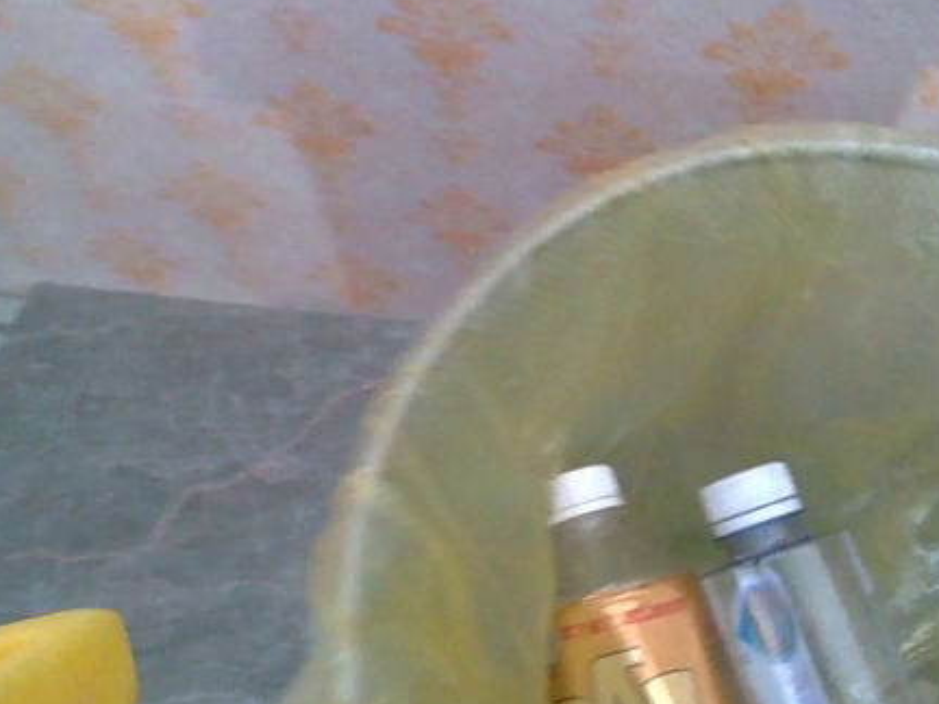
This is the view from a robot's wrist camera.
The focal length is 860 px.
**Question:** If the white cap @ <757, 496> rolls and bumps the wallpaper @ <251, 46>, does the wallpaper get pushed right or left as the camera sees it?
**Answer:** left

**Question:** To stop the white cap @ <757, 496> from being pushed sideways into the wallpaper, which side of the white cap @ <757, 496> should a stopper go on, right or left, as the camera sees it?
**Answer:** left

